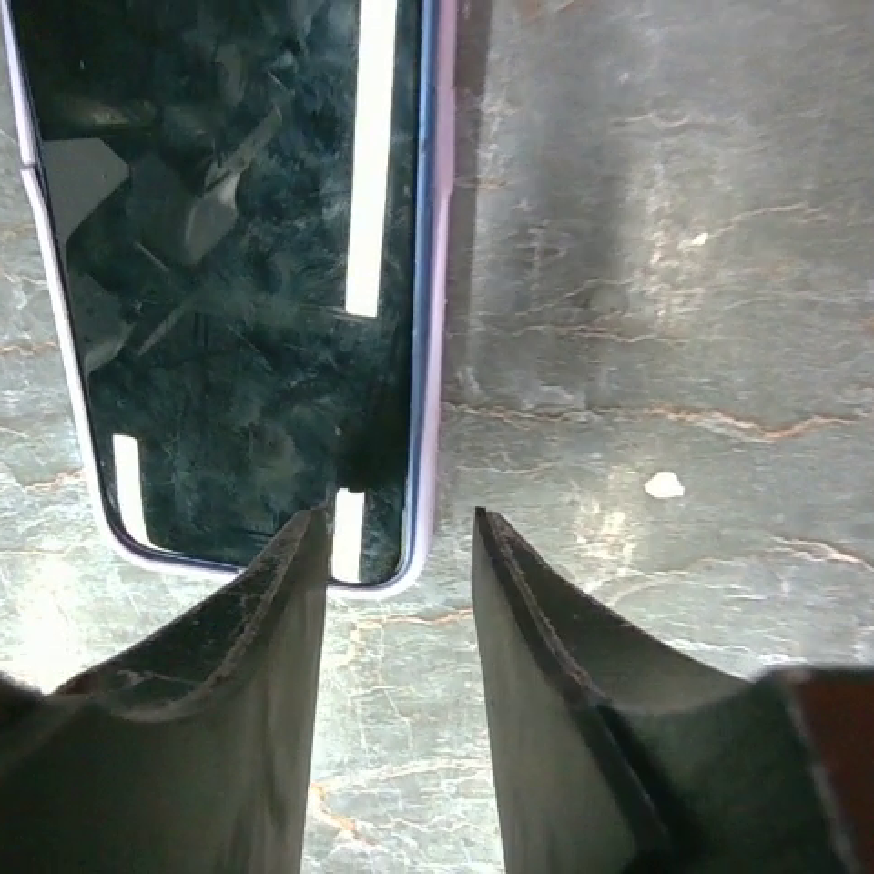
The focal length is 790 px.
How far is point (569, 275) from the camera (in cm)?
14.8
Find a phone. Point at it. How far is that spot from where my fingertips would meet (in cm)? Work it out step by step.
Where the fingertips would meet: at (398, 531), depth ≈ 14.9 cm
Phone: at (233, 122), depth ≈ 13.8 cm
Forward = object depth − fingertip depth = 13.8 − 14.9 = -1.1 cm
Right of the fingertips ≈ -2.9 cm
Down from the fingertips ≈ -7.3 cm
Straight-line distance = √(forward² + right² + down²) = √((-1.1)² + (-2.9)² + (-7.3)²) = 7.9 cm
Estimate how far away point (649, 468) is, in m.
0.162
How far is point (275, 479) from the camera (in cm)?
16.7
